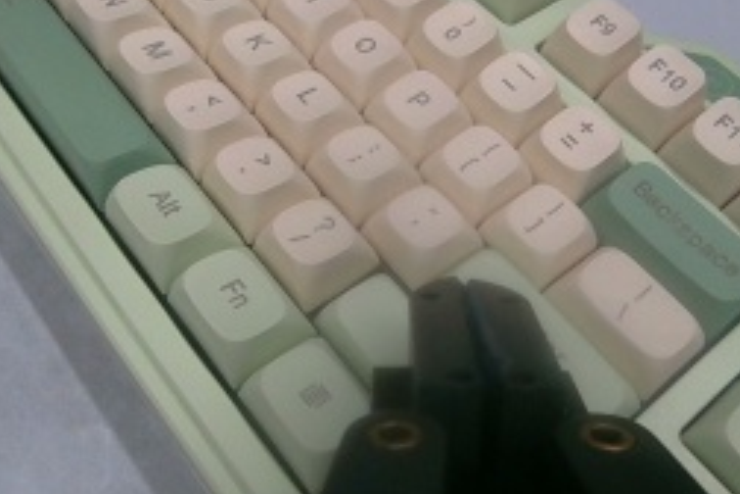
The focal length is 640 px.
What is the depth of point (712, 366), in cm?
11.9
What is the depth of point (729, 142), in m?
0.132
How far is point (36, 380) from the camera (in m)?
0.128
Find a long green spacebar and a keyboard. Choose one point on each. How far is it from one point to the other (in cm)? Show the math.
Long green spacebar: at (107, 145), depth ≈ 12.3 cm
Keyboard: at (283, 139), depth ≈ 13.2 cm
Gap across the image ≈ 3.3 cm
Depth gap = 13.2 - 12.3 = 0.9 cm
Straight-line distance = √(gap across the image² + depth gap²) = √(3.3² + 0.9²) = 3.4 cm
